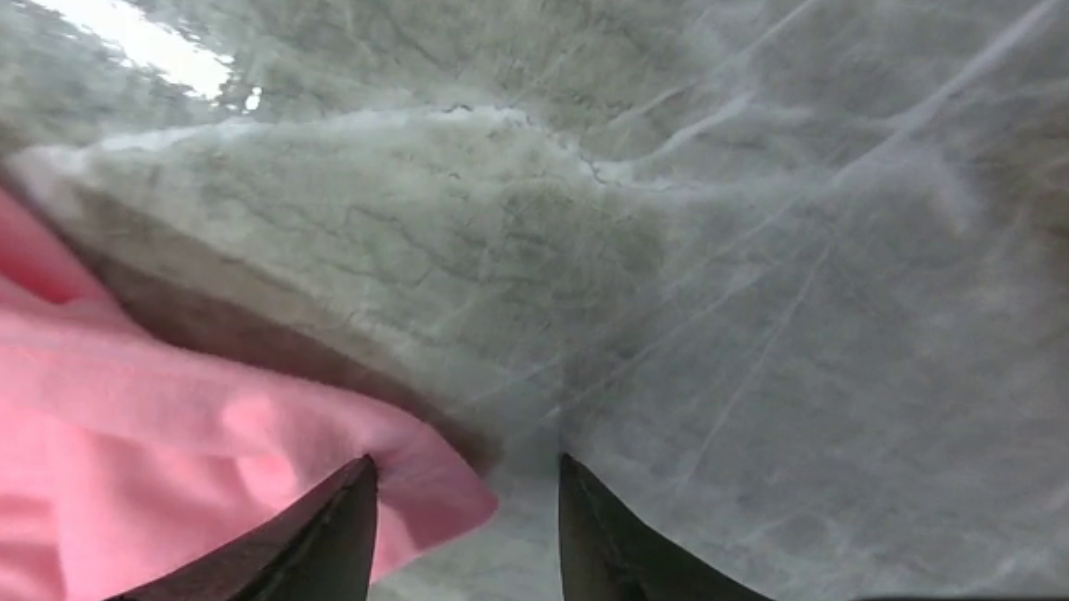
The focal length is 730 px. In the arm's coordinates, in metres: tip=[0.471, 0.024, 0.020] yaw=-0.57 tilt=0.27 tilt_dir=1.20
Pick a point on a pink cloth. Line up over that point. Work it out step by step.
Pink cloth: pixel (69, 457)
Spot straight below the gripper: (463, 477)
Gap right in the picture ≈ -0.079 m
Gap up in the picture ≈ 0.006 m
Picture right, in the arm's axes = (cos(yaw), sin(yaw)) = (cos(-0.57), sin(-0.57)) = (0.842, -0.540)
Picture up, in the arm's axes = (-sin(yaw), cos(yaw)) = (0.540, 0.842)
Move = gap right × picture right + gap up × picture up = -0.079 × (0.842, -0.540) + 0.006 × (0.540, 0.842) = (-0.063, 0.048) m
New position = tip + move = (0.471, 0.024) + (-0.063, 0.048) = (0.408, 0.072) m
Distance to move = √((-0.063)² + 0.048²) = 0.079 m
Lined up before moving (within 0.02 m)? 0.079 ≥ 0.02, so no
